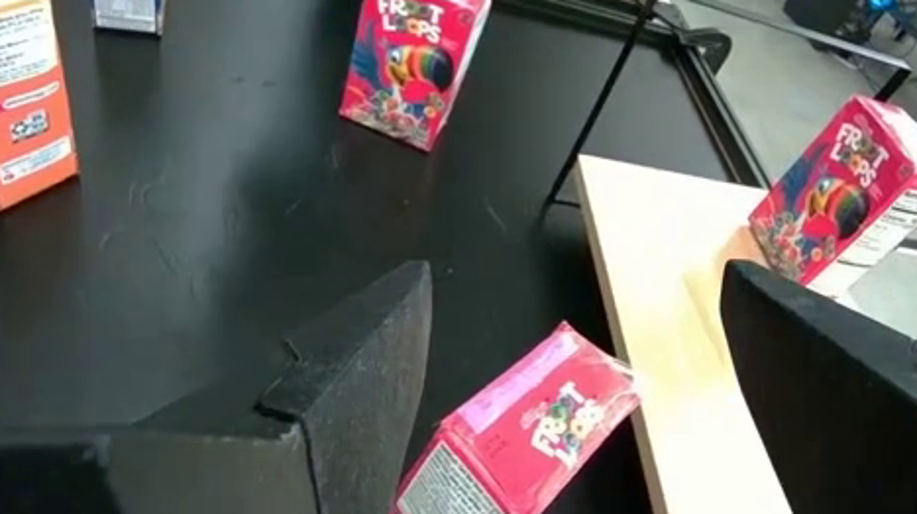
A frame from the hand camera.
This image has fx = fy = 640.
Question: How much space is there between your fingertips and the red cereal box @ (511, 446)?
Answer: 11.5 cm

Question: Is the pink box @ (425, 4) positioned less than 50 cm from the arm's fingertips?
Answer: Yes

